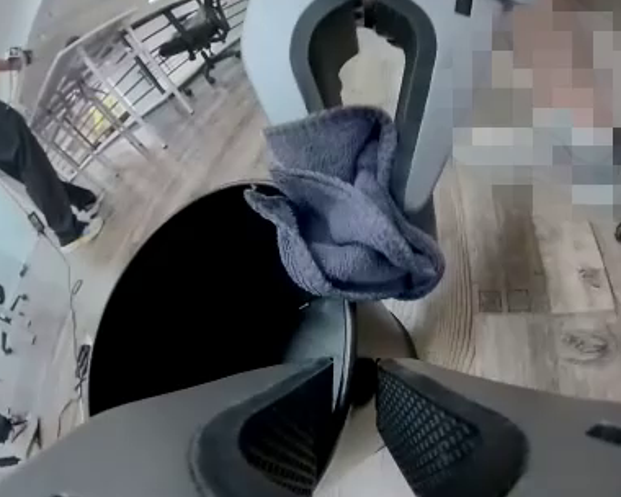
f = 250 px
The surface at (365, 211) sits 80 millimeters from the camera.
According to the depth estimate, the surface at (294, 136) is 87 millimeters from the camera.
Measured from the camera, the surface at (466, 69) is 66 millimeters away.
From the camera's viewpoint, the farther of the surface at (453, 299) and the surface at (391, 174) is the surface at (453, 299).
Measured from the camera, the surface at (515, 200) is 307 millimeters away.
